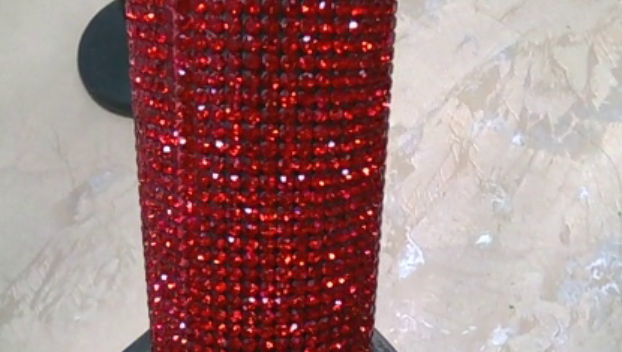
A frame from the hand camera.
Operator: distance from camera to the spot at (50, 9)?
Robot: 51.3 cm
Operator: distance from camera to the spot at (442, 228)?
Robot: 40.1 cm
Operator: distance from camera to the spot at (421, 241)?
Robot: 39.8 cm
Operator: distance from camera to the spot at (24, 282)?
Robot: 40.2 cm
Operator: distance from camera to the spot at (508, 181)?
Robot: 41.4 cm
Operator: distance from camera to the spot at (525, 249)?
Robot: 39.1 cm
